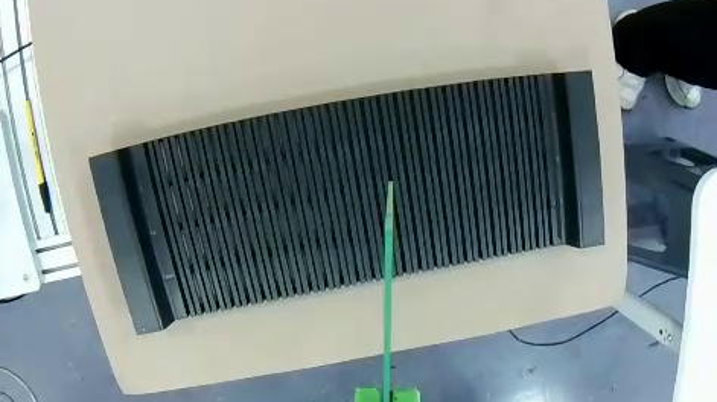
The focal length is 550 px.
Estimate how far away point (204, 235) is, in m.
0.506
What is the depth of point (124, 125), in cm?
48.3
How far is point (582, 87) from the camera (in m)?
0.482
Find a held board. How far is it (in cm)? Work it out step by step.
Position in the image: (361, 204)
Edge pixels: (336, 102), (371, 280)
Apparent size = sqrt((371 - 336)^2 + (280 - 102)^2) = 181 px
Actual size ≈ 17.7 cm
Depth = focal length * actual size / apparent size = 550 * 17.7 / 181 = 53.8 cm
